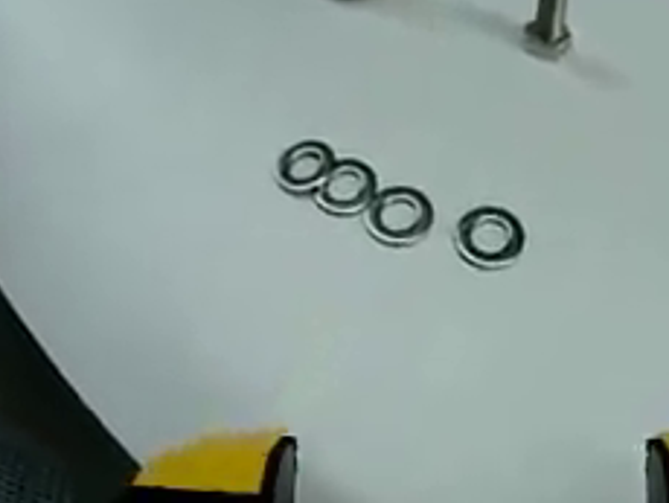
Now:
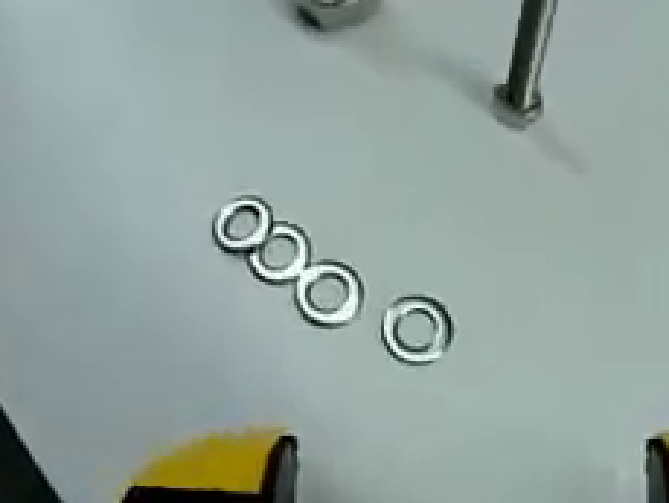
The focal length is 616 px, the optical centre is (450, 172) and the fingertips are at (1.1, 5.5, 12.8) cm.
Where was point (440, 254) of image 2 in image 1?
[502, 172]
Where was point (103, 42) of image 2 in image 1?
[141, 30]
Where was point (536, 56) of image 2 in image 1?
out of view
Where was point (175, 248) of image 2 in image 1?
[238, 197]
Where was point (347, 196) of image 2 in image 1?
[402, 130]
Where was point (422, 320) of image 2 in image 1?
[494, 229]
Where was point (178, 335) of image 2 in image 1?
[250, 274]
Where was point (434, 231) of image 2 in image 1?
[493, 152]
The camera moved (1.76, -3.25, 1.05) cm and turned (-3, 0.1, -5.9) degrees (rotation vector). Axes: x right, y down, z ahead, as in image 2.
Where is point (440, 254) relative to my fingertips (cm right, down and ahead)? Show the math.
Same point in image 1: (502, 172)
Lens distortion: small
Corrected for the turn = (502, 172) rotated by (3, -0.1, 5.9) degrees = (502, 145)
Parallax in y = 145 - 254 = -109 px
Pixels from centre = 145 - 172 = -27 px
Depth = (focal length * move down - pixels from centre * move ahead) / parallax = (616 * (-3.25) - (-27) * 1.05) / (-109) = (-2002 - (-28.35)) / (-109) = -1973.65 / (-109) = 18.1 cm
Right of the camera = (x - centre x) * depth / focal length = (440 - 450) * 18.1 / 616 = -0.3 cm
Down from the camera = (y - centre y) * depth / focal length = (254 - 172) * 18.1 / 616 = 2.4 cm
From the fingertips = (right, down, depth) - fingertips = (-0.3, 2.4, 18.1) - (1.1, 5.5, 12.8) = (-1.4, -3.1, 5.3) cm
Would closing now pinch that exact spot? no
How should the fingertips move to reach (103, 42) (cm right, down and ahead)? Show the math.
Same point in image 1: (141, 30)
Lens distortion: significant, but it mostly cancels in the depth
Corrected for the turn = (141, 30) rotated by (3, -0.1, 5.9) degrees = (153, -36)
Parallax in y = -36 - 42 = -78 px
Pixels from centre = -36 - 172 = -208 px
Depth = (focal length * move down - pixels from centre * move ahead) / parallax = (616 * (-3.25) - (-208) * 1.05) / (-78) = (-2002 - (-218.4)) / (-78) = -1783.6 / (-78) = 22.9 cm
Right of the camera ~ -14.9 cm
Down from the camera ~ -5.6 cm
From the fingertips = (right, down, depth) - fingertips = (-14.9, -5.6, 22.9) - (1.1, 5.5, 12.8) = (-16.0, -11.1, 10.1) cm
Would closing now pinch that exact spot? no
